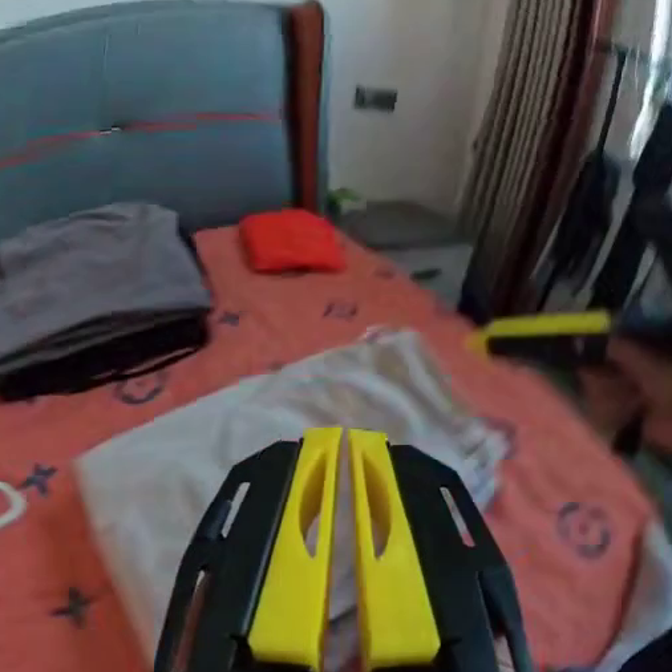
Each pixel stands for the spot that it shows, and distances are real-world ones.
From point [96, 558] to point [429, 306] it is 60.4 centimetres.
The camera depth at point [578, 581] is 26.3 centimetres.
The range from the camera to point [429, 306] is 65.2 centimetres.
Between point [96, 558] and point [77, 279], the one closer to the camera is point [96, 558].
The z-distance from the camera to point [430, 268] is 113.3 centimetres.
